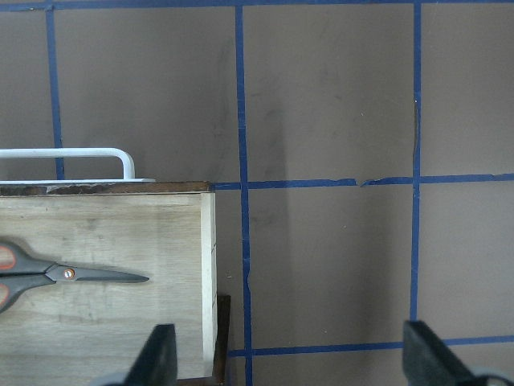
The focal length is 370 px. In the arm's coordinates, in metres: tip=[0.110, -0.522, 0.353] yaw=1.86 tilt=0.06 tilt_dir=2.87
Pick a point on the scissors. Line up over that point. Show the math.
Scissors: at (24, 273)
Spot straight below the gripper: (260, 223)
Offset right in the picture ~ -0.246 m
Offset up in the picture ~ -0.029 m
Picture right, in the arm's axes = (cos(yaw), sin(yaw)) = (cos(1.86), sin(1.86)) = (-0.285, 0.958)
Picture up, in the arm's axes = (-sin(yaw), cos(yaw)) = (-0.958, -0.285)
Move = offset right * picture right + offset up * picture up = -0.246 * (-0.285, 0.958) + (-0.029) * (-0.958, -0.285) = (0.098, -0.227) m
Target = tip + move = (0.110, -0.522) + (0.098, -0.227) = (0.208, -0.749) m
Distance to move = sqrt(0.098**2 + (-0.227)**2) = 0.247 m
Lined up before moving (within 0.02 m)? 0.247 >= 0.02, so no
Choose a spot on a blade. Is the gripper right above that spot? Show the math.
Blade: at (61, 273)
Spot straight below the gripper: (260, 223)
Offset right in the picture ~ -0.209 m
Offset up in the picture ~ -0.031 m
Picture right, in the arm's axes = (cos(yaw), sin(yaw)) = (cos(1.86), sin(1.86)) = (-0.285, 0.958)
Picture up, in the arm's axes = (-sin(yaw), cos(yaw)) = (-0.958, -0.285)
Move = offset right * picture right + offset up * picture up = -0.209 * (-0.285, 0.958) + (-0.031) * (-0.958, -0.285) = (0.089, -0.191) m
Target = tip + move = (0.110, -0.522) + (0.089, -0.191) = (0.199, -0.713) m
Distance to move = sqrt(0.089**2 + (-0.191)**2) = 0.211 m
Lined up (within 0.02 m)? 0.211 >= 0.02, so no
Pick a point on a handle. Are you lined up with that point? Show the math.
Handle: at (13, 285)
Spot straight below the gripper: (260, 223)
Offset right in the picture ~ -0.257 m
Offset up in the picture ~ -0.041 m
Picture right, in the arm's axes = (cos(yaw), sin(yaw)) = (cos(1.86), sin(1.86)) = (-0.285, 0.958)
Picture up, in the arm's axes = (-sin(yaw), cos(yaw)) = (-0.958, -0.285)
Move = offset right * picture right + offset up * picture up = -0.257 * (-0.285, 0.958) + (-0.041) * (-0.958, -0.285) = (0.113, -0.235) m
Target = tip + move = (0.110, -0.522) + (0.113, -0.235) = (0.223, -0.757) m
Distance to move = sqrt(0.113**2 + (-0.235)**2) = 0.261 m
Lined up (within 0.02 m)? 0.261 >= 0.02, so no
